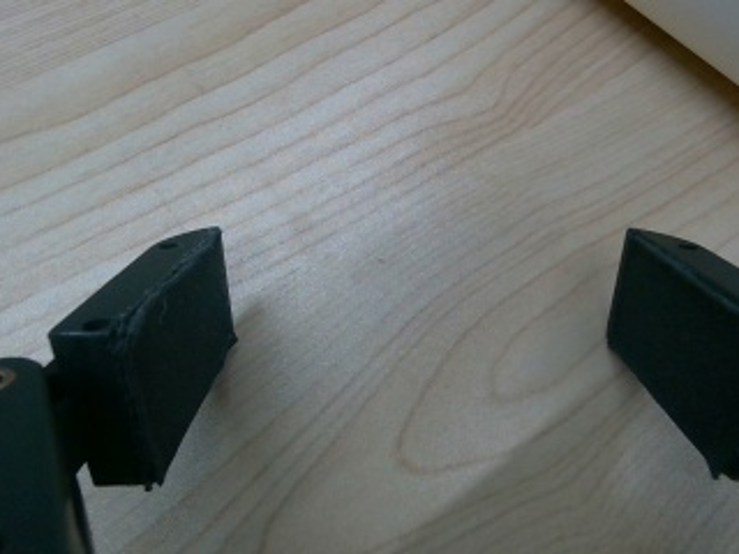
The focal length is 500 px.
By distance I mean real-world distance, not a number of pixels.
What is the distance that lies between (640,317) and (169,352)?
7.2 centimetres

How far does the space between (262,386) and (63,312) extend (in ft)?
0.15

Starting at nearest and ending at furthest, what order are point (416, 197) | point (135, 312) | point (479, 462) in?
point (135, 312), point (479, 462), point (416, 197)

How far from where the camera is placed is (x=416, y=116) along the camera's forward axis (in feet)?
0.41

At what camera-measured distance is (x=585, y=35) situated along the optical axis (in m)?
0.14

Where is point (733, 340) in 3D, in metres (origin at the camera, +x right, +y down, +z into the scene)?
(0.047, 0.008, 0.062)

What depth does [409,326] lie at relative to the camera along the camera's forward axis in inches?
4.05

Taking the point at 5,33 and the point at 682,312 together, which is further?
the point at 5,33

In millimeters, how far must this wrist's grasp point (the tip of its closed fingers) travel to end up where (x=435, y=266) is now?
5

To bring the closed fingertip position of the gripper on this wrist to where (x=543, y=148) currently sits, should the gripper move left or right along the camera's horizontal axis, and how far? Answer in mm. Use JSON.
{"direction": "right", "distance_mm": 33}

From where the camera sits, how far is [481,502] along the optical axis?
0.09 metres

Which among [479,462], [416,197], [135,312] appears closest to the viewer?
[135,312]

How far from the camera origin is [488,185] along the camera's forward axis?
0.12 metres

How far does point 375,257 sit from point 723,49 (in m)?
0.10

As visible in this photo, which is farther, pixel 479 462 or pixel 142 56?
pixel 142 56

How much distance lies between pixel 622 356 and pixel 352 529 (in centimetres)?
6.1

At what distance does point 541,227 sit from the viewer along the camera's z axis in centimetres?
11.2

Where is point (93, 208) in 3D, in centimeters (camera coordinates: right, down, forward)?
(-6.2, -1.5, 11.6)

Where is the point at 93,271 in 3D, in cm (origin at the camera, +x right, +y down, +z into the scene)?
(-5.9, -0.1, 11.0)

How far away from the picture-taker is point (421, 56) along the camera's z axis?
13.4cm

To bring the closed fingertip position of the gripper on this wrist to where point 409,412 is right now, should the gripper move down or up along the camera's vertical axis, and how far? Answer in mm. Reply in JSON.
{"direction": "down", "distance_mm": 31}

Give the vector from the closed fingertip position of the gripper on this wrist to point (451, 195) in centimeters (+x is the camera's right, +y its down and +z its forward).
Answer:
(0.9, -1.4, 0.8)

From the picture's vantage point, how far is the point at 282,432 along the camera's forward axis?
0.312 feet

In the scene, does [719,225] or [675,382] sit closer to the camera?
[675,382]

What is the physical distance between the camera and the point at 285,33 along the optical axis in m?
0.14

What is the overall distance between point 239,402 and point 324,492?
0.077 feet

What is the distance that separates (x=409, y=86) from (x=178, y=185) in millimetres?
62
